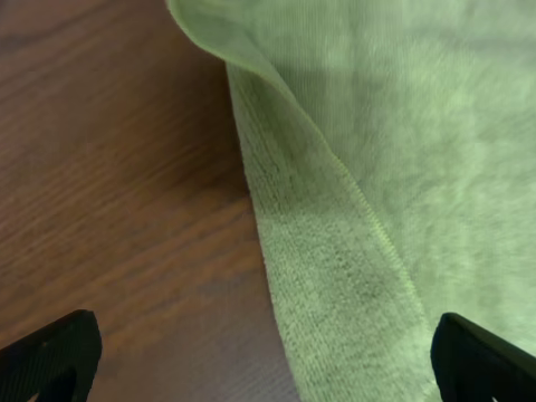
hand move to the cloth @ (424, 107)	Right: 102 millimetres; up: 25 millimetres; forward: 160 millimetres.
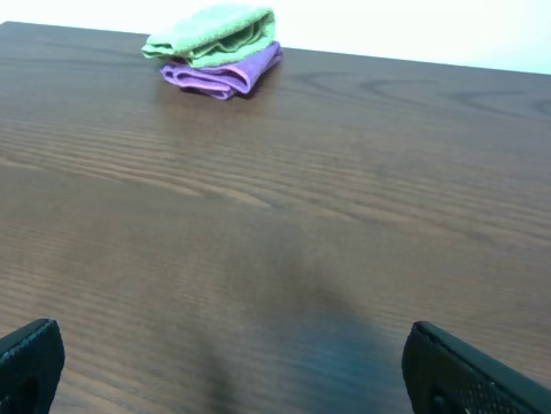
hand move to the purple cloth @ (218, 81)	Left: 15 millimetres; up: 13 millimetres; forward: 386 millimetres.
